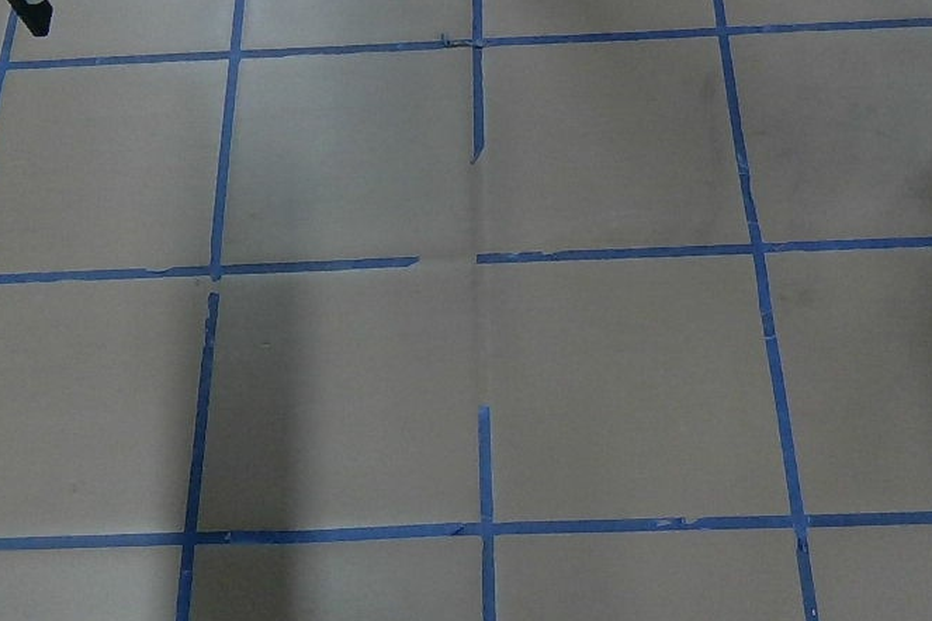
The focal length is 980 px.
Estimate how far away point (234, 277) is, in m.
0.895
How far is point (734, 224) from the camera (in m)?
0.887
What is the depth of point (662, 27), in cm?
97.8
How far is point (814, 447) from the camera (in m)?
0.799
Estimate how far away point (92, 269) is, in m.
0.903
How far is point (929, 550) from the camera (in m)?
0.762
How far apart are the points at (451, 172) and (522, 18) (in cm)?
19.0
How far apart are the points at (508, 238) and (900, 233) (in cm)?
34.8
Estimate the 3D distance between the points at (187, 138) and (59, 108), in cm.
14.4
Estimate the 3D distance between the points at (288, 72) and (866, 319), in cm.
58.9
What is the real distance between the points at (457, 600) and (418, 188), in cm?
36.9
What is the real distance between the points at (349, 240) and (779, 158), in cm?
40.5
